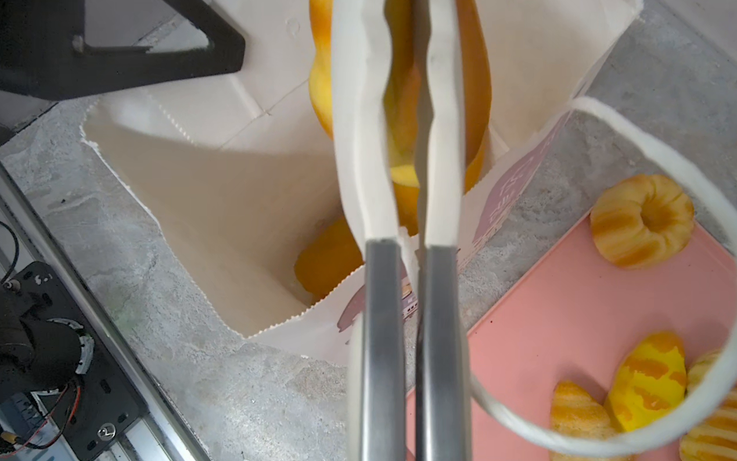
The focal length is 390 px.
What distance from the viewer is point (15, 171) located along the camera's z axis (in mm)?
510

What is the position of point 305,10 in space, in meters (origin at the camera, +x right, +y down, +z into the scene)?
(-0.030, -0.102, 0.215)

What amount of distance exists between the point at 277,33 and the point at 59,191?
1.371 ft

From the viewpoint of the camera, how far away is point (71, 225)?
481mm

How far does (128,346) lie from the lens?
434mm

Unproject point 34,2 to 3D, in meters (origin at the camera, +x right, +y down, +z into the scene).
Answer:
(-0.106, -0.068, 0.148)

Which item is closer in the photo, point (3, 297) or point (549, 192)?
point (3, 297)

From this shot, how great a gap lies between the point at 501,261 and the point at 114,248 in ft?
1.40

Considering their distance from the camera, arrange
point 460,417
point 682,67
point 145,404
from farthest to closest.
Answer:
point 682,67 > point 145,404 > point 460,417

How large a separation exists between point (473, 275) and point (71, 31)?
34.8cm

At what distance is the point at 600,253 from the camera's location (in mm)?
395

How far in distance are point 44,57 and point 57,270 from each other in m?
0.39

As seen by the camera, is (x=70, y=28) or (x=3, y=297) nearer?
(x=70, y=28)

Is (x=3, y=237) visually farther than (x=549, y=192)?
Yes

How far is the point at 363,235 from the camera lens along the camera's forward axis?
82mm

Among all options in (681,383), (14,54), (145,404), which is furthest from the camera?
(145,404)

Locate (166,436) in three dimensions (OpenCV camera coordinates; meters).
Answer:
(-0.199, 0.193, 0.397)

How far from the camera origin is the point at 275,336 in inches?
6.17

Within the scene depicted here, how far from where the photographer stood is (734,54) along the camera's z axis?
45.9 centimetres

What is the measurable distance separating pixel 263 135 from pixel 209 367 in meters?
0.27

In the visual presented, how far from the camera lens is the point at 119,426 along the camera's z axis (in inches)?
15.58

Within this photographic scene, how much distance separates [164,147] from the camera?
210mm

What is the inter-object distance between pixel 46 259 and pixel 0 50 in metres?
0.40
